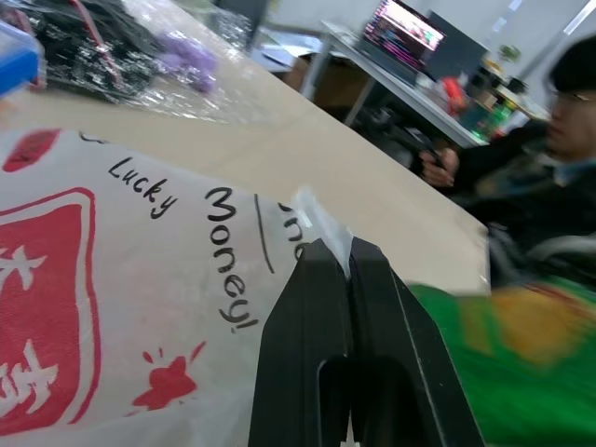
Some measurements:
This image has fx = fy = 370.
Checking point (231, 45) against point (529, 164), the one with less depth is point (231, 45).
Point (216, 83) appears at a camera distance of 52.2 centimeters.
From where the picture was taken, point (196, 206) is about 11.5 centimeters away.
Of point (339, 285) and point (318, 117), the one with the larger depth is point (318, 117).
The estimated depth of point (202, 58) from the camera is 49.9 centimeters.
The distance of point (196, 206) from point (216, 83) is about 46.1 centimeters.
